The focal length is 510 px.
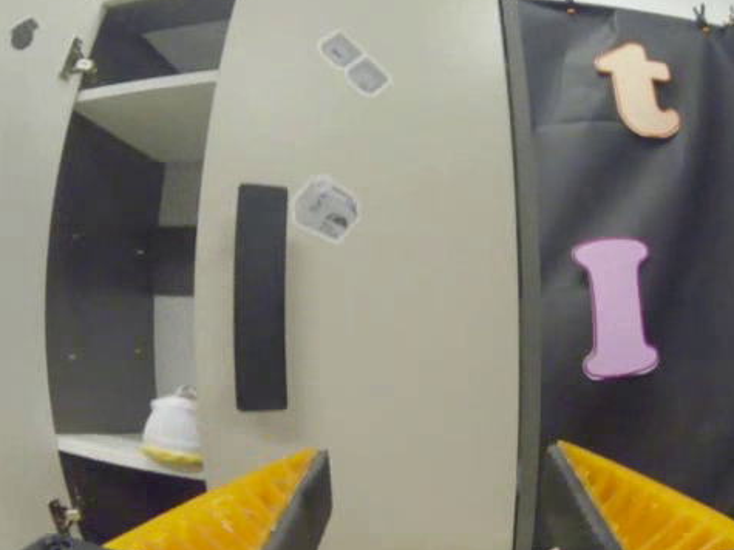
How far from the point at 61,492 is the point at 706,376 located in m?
1.09

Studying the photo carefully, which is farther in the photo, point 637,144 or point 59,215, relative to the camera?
point 637,144

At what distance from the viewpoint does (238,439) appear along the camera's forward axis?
0.34m

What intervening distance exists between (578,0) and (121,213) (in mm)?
1164

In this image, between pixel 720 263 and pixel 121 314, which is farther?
pixel 720 263

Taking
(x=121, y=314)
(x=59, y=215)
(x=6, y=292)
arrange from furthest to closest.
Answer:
1. (x=121, y=314)
2. (x=59, y=215)
3. (x=6, y=292)

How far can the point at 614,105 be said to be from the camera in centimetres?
91.0

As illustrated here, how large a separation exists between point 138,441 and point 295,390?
0.34 meters

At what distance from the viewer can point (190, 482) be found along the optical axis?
677 mm

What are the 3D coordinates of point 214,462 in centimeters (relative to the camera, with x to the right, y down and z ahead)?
(-11.7, 15.8, 33.4)

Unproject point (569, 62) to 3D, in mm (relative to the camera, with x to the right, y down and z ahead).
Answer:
(447, -548, 956)

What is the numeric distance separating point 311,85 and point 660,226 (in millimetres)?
787

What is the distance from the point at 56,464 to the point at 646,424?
970 mm

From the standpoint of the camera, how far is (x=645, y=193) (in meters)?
0.87

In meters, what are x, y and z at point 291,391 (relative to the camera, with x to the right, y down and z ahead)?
(-0.056, 0.096, 0.350)

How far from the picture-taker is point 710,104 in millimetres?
881

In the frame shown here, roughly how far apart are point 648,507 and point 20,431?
0.54 m

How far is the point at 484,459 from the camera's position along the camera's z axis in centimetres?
37.6

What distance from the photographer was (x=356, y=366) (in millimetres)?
363

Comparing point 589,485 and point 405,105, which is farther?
point 405,105

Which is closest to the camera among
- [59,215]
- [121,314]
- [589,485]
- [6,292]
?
[589,485]

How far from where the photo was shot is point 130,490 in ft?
1.90

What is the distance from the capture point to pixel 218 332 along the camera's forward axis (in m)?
0.34
